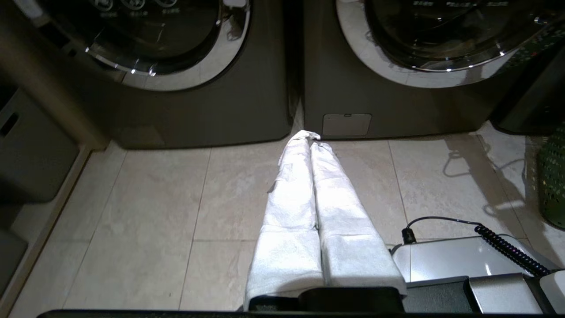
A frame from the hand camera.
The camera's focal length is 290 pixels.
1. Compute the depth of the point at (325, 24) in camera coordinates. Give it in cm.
73.1 cm
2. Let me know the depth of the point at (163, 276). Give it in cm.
88.1 cm
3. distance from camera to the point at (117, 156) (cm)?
118.8 cm
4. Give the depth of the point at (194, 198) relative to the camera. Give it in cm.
103.6 cm
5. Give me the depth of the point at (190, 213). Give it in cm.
100.1 cm
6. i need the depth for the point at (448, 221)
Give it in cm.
89.8 cm
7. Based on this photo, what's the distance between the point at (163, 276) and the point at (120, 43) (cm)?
68.2 cm
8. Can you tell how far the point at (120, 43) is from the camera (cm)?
77.0 cm
